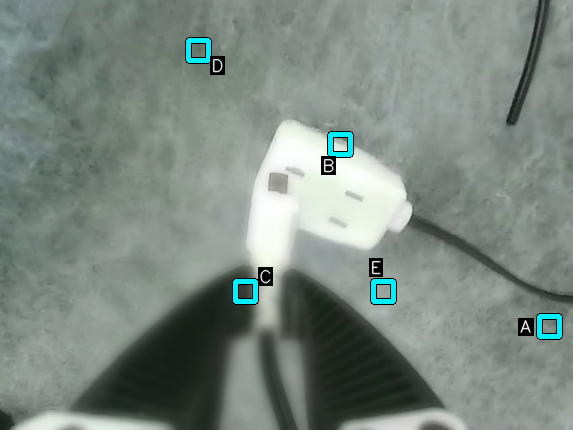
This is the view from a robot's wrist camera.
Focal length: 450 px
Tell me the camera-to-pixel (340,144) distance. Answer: 0.156 m.
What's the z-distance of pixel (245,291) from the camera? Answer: 0.124 m.
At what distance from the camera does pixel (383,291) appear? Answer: 0.193 m.
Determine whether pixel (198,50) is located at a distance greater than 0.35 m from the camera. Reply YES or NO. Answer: NO.
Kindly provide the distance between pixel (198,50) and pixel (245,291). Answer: 0.082 m.
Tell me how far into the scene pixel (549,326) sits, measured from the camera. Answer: 0.199 m.
